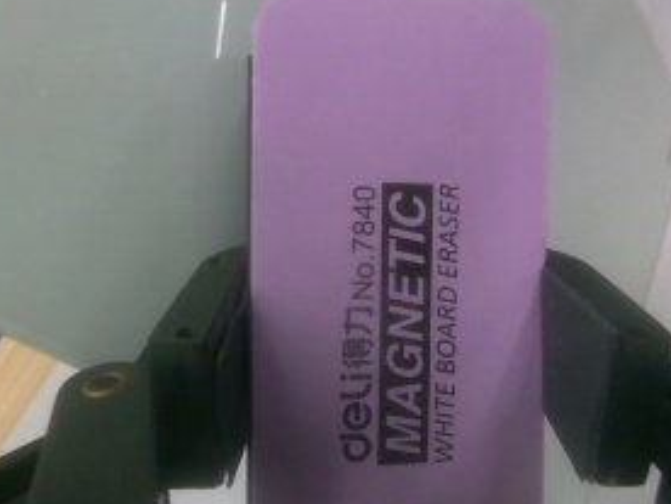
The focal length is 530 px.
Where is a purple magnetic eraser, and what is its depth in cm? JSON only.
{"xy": [399, 76], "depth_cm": 8.1}
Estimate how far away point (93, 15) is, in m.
0.091
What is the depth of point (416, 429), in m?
0.082
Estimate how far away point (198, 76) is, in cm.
10.3
